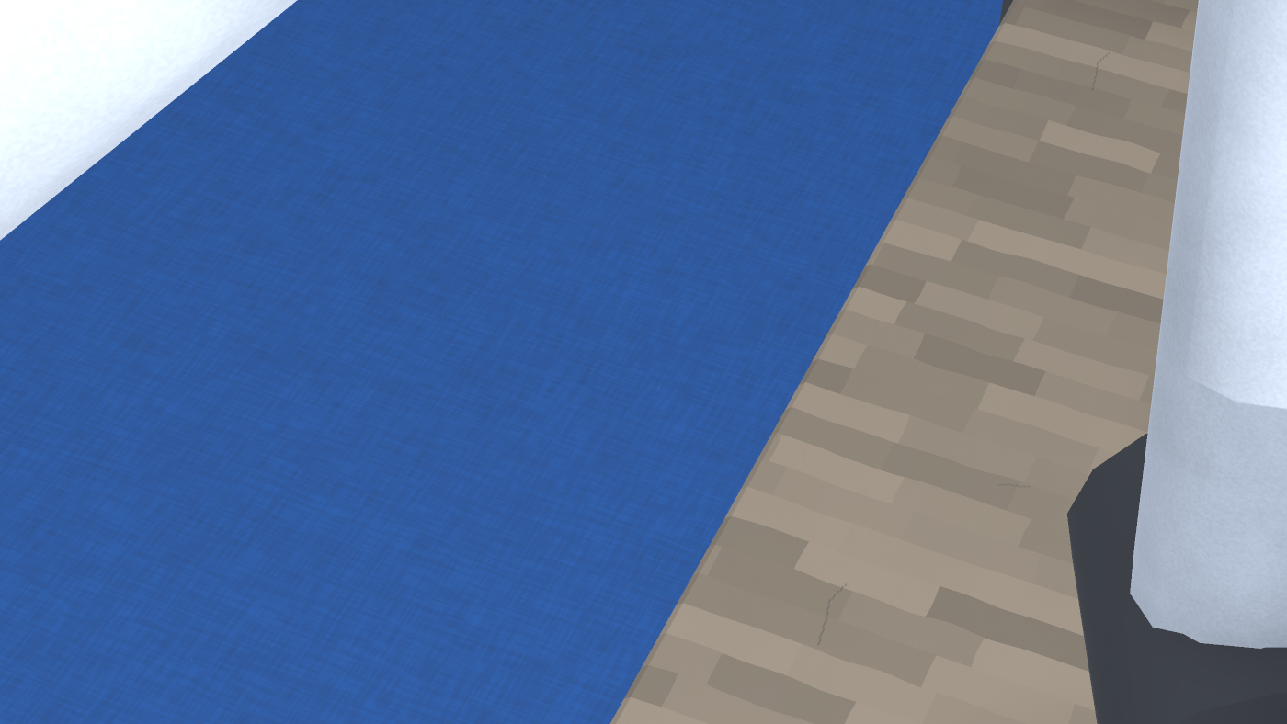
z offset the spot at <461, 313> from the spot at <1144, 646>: 158 cm
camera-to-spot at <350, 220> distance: 212 cm
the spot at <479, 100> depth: 224 cm
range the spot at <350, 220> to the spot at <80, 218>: 25 cm
